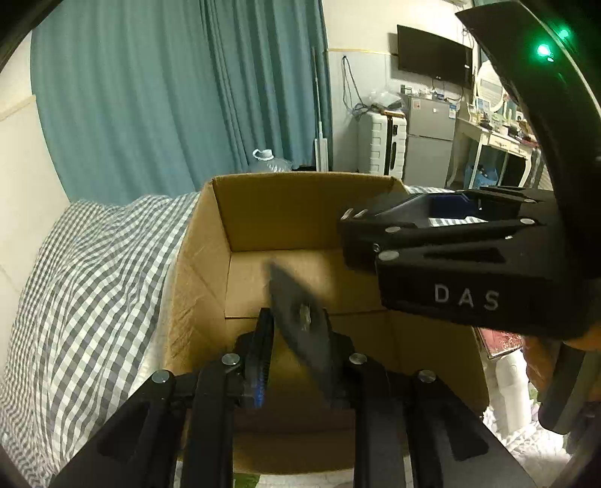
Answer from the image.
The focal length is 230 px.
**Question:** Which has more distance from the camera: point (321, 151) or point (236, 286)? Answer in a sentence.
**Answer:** In this photo, of point (236, 286) and point (321, 151), the more distant one is point (321, 151).

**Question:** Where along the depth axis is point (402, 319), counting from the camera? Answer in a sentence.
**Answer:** Point (402, 319) is at a depth of 20 cm.

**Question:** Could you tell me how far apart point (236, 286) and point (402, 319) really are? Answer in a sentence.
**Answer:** In the real scene, point (236, 286) and point (402, 319) are separated by 18 cm, point to point.

